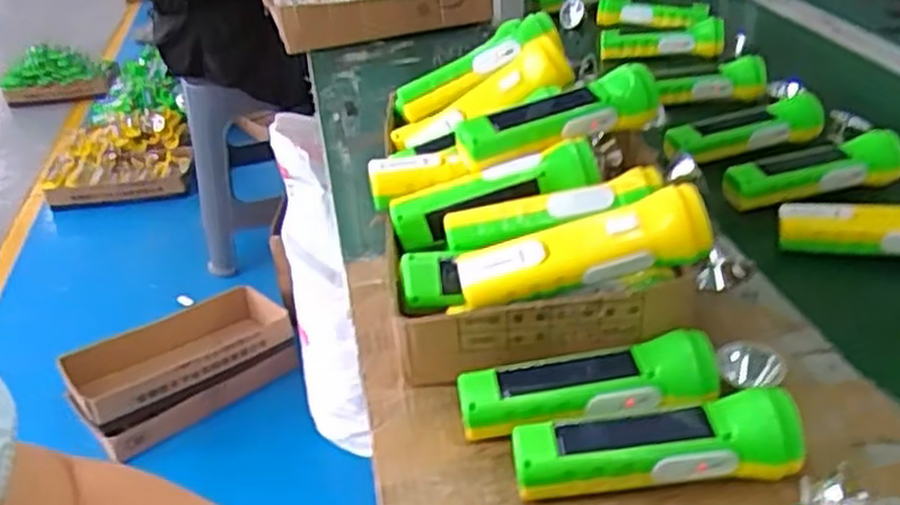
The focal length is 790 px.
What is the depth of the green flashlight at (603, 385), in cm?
51.7
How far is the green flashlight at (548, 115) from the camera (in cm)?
64.2
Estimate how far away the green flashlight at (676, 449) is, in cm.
47.3
